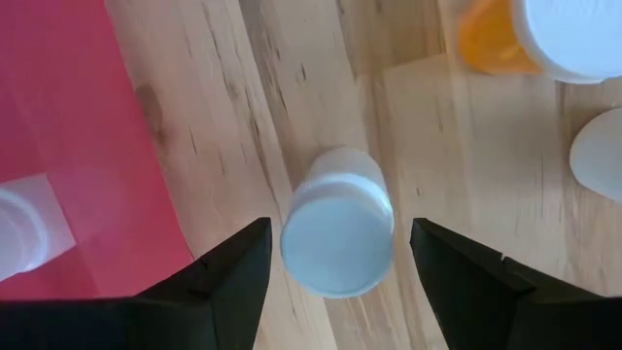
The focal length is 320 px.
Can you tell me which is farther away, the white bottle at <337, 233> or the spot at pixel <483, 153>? the spot at pixel <483, 153>
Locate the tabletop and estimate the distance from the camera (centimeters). <428, 175>, 15.9 cm
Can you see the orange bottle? yes
